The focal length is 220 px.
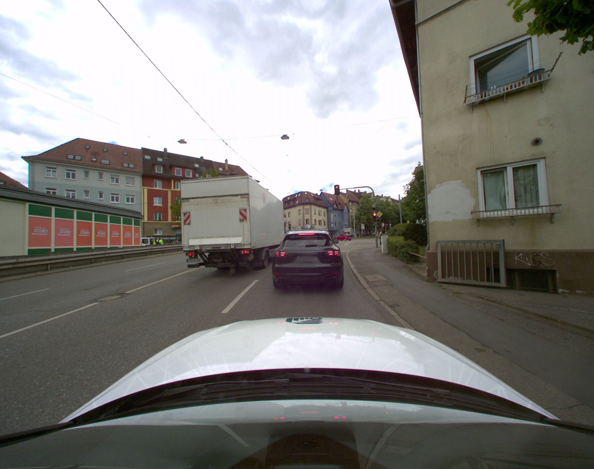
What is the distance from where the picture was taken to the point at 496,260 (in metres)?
5.44

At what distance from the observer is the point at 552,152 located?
5.01 m

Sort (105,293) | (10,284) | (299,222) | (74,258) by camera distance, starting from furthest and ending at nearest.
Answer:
(299,222) > (74,258) > (10,284) > (105,293)

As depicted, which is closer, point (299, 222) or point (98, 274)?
point (98, 274)

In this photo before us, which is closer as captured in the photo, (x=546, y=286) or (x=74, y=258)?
(x=546, y=286)

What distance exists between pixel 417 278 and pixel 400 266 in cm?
200

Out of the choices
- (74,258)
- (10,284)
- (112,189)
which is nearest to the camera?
(10,284)

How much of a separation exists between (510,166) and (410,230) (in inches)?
429

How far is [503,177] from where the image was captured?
5.50 m

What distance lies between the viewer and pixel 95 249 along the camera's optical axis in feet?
41.0

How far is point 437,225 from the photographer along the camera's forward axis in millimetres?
6248

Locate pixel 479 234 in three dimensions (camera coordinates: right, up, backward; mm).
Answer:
(4603, -41, -5717)

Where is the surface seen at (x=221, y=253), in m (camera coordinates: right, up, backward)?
(-3.13, -0.79, -8.74)

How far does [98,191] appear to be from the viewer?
1534 inches

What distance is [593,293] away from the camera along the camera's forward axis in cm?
456

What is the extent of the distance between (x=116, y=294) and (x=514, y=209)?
10.4 meters

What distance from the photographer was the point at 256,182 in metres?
8.49

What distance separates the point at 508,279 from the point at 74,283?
43.0 feet

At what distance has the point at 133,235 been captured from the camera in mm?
18041

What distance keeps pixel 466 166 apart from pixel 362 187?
15.2 m

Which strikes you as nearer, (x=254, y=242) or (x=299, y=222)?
(x=254, y=242)

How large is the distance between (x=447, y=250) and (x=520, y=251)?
1439 millimetres

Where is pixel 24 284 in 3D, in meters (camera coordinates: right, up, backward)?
(-9.61, -1.76, -7.72)
